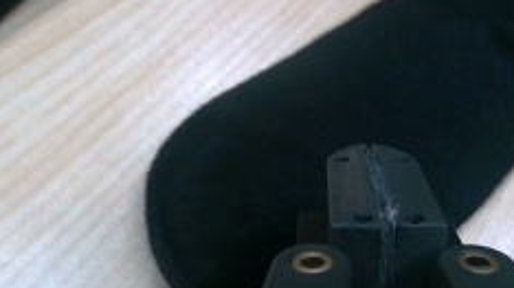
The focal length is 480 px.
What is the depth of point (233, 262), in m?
0.110
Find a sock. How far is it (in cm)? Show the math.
Position in the image: (447, 75)
Edge pixels: (332, 30), (474, 207)
Apparent size = sqrt((474 - 332)^2 + (207 - 30)^2) = 227 px
Physical size: about 8.1 cm
Depth = focal length * physical size / apparent size = 480 * 8.1 / 227 = 17.1 cm
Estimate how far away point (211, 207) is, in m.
0.126
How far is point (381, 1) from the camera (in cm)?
18.8
